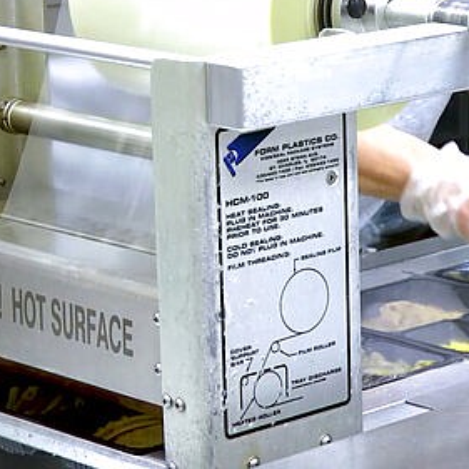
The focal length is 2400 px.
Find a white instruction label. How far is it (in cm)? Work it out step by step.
Position in the image: (284, 272)
Opposite edges: (277, 423), (284, 126)
Apparent span = √((284 − 277)² + (423 − 126)²) = 297 px
Real span ≈ 18.6 cm
Distance = focal length × real span / apparent span = 2400 × 18.6 / 297 = 150.3 cm
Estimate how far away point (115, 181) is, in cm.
159.3
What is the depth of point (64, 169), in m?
1.65
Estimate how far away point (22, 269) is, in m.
1.60
